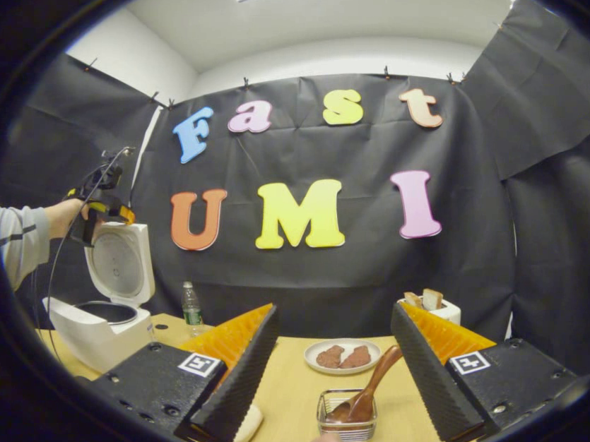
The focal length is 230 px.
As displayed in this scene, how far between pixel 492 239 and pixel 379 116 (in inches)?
33.57

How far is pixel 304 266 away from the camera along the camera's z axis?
868 mm

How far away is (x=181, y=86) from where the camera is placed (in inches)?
70.26

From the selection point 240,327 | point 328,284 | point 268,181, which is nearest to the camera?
point 240,327

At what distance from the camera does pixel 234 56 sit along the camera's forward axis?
6.024ft

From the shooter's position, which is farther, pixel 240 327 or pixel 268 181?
pixel 268 181

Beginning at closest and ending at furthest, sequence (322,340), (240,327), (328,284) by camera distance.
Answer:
1. (240,327)
2. (322,340)
3. (328,284)

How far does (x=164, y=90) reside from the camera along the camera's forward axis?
61.58 inches

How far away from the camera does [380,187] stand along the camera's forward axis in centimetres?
87.3

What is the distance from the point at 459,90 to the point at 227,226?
1557 millimetres

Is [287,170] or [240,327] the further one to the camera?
[287,170]

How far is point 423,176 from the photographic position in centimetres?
82.6

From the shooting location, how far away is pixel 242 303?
869 millimetres

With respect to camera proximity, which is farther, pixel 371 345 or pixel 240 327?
pixel 371 345

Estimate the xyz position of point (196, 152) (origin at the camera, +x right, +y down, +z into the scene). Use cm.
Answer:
(-53.9, -40.0, 107.9)

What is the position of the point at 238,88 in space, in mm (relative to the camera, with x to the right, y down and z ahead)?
(-389, -918, 1156)

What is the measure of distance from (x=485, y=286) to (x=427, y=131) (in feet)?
2.815

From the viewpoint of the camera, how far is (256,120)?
105.5 cm

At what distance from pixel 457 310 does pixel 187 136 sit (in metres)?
1.465

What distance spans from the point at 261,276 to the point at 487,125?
1.359 m

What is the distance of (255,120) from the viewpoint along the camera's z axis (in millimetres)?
1056

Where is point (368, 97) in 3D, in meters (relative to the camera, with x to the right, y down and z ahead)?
(0.363, -0.747, 0.991)

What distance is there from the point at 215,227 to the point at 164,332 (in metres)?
0.553
